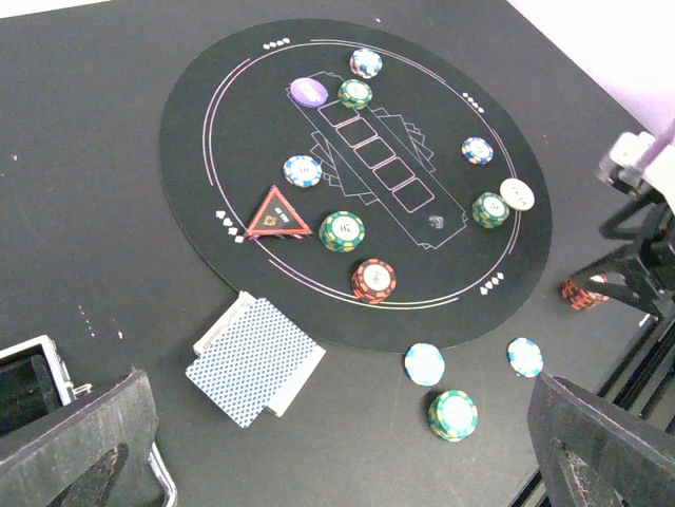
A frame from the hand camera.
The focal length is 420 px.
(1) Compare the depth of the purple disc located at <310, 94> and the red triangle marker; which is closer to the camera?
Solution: the red triangle marker
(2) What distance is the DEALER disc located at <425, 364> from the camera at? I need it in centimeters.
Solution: 39.5 cm
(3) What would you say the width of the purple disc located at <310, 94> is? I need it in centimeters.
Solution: 4.6 cm
